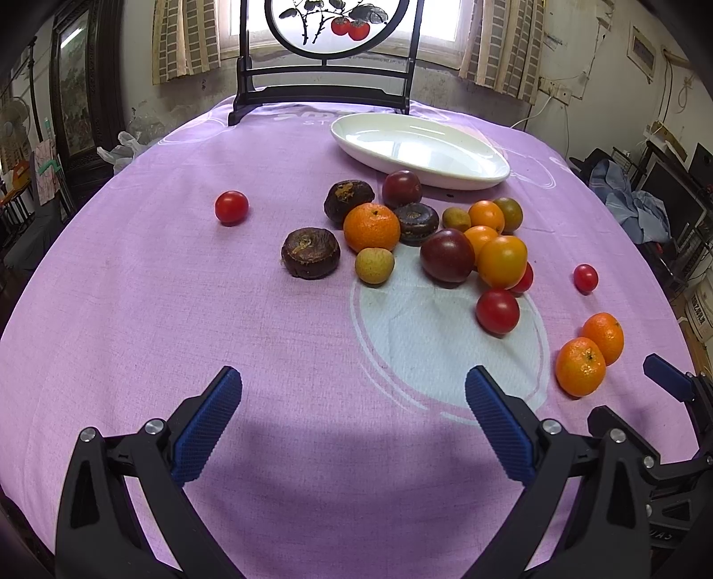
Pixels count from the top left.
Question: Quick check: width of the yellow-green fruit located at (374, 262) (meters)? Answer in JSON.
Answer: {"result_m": 0.026}

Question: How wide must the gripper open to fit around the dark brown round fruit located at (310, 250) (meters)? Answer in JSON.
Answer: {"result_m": 0.041}

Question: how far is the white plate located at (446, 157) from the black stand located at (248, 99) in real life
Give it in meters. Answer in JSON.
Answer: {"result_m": 0.433}

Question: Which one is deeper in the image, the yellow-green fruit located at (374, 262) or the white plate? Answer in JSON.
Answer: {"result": "white plate"}

